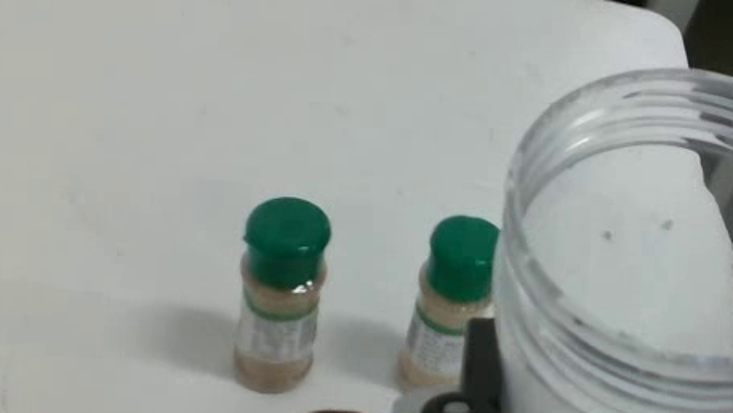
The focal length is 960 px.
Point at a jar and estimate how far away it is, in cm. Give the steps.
Position in the image: (287, 236)
Endpoints: (244, 291), (318, 299)
Apparent size = √((318 − 244)² + (299 − 291)²) = 74 px
Physical size ≈ 3.3 cm
Depth = focal length × physical size ÷ apparent size = 960 × 3.3 ÷ 74 = 42.8 cm
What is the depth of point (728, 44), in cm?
142.7
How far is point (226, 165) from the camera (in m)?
0.575
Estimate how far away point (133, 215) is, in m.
0.532
